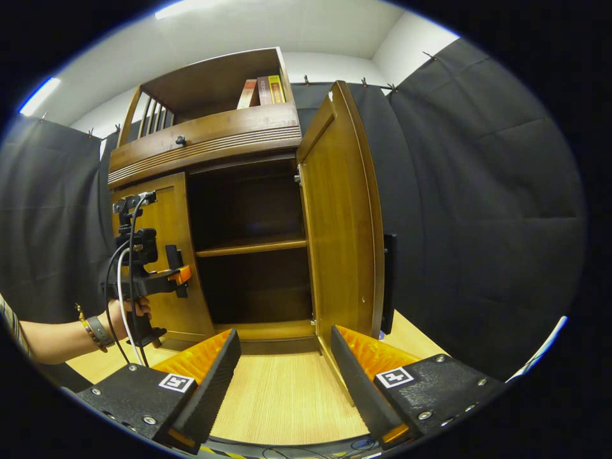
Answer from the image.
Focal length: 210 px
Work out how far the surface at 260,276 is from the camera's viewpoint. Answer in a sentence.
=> The estimated depth of the surface at 260,276 from the camera is 894 mm.
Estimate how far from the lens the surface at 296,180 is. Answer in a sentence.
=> Along the camera's viewing axis, the surface at 296,180 is 466 mm out.
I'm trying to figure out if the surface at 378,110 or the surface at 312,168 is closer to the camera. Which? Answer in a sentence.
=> Weighing the surface at 378,110 against the surface at 312,168 for camera distance, the nearer is the surface at 312,168.
